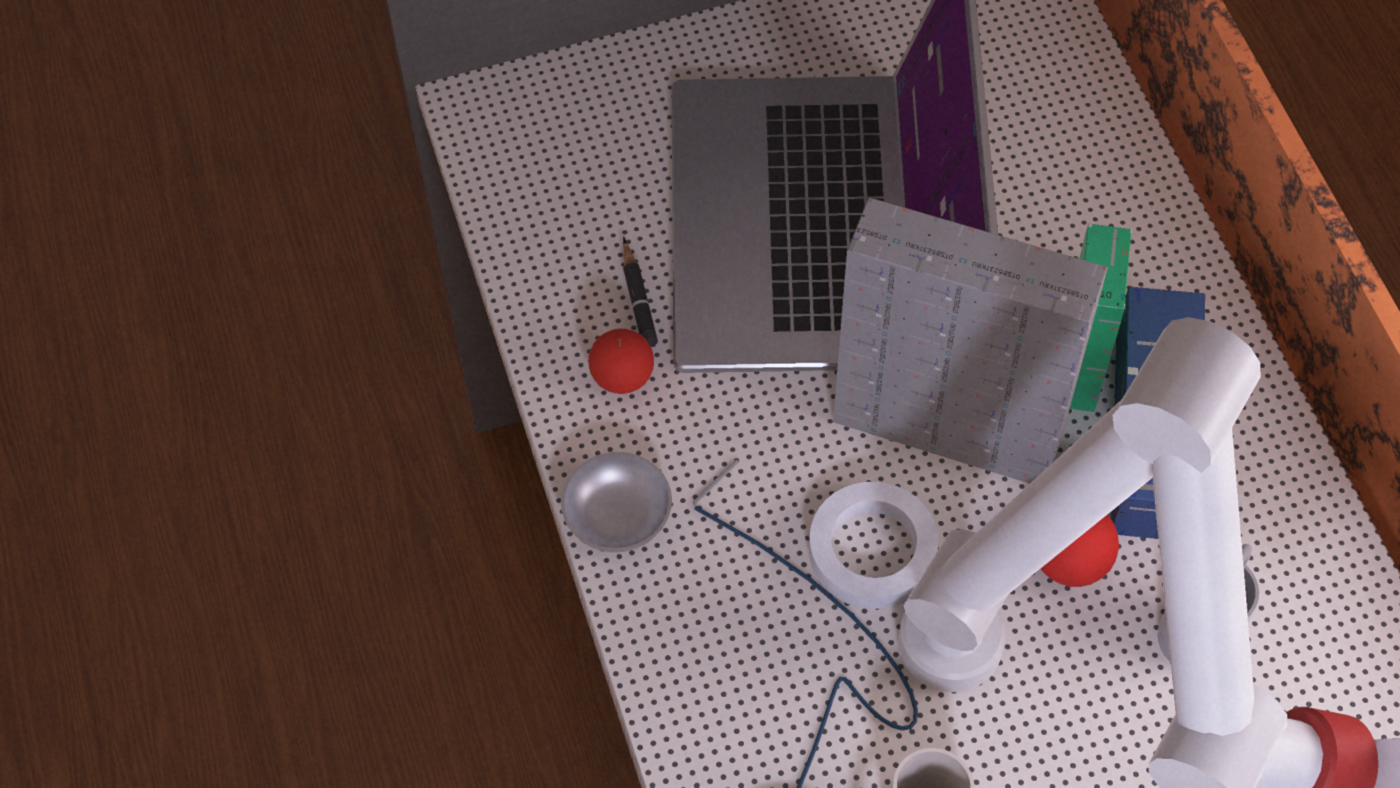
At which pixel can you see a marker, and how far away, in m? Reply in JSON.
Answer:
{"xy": [638, 296], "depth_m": 2.086}

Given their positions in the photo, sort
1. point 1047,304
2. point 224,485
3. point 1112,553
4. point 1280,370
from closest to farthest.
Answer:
1. point 1047,304
2. point 1112,553
3. point 1280,370
4. point 224,485

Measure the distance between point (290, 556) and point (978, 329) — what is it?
1.243 metres

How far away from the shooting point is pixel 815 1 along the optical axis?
2.281 meters

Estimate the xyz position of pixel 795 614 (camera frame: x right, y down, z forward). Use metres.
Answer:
(0.084, 0.194, 1.939)

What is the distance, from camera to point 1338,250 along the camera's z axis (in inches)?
77.38

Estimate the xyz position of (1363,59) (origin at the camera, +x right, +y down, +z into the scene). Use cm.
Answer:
(94.5, -47.7, 314.6)

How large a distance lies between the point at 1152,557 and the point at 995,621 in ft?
0.559

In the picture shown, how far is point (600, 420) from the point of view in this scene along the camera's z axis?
203.8 centimetres

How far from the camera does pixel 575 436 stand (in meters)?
2.030

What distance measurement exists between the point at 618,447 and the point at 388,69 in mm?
1299

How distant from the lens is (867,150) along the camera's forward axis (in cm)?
217.2

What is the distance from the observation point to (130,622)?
8.971ft

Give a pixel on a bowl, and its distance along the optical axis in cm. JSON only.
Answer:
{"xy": [616, 502], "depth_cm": 199.1}

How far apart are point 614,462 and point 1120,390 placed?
0.463 metres

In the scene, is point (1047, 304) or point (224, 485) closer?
point (1047, 304)

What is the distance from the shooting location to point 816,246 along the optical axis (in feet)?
6.943

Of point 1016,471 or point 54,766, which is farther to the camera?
point 54,766

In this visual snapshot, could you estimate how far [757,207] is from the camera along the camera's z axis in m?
2.140
